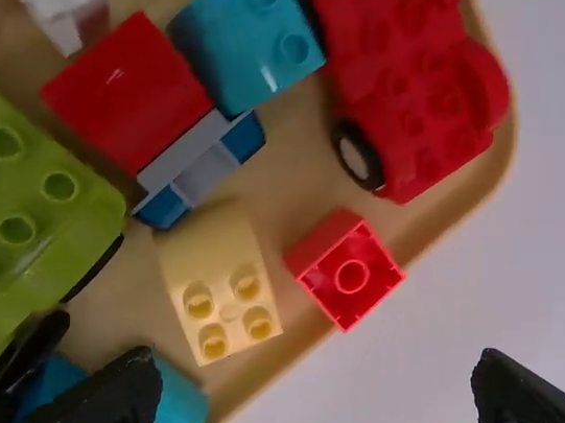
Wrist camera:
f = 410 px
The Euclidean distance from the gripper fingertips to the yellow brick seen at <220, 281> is 5.3 cm.
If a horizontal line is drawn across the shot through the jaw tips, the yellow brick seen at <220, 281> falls above it.
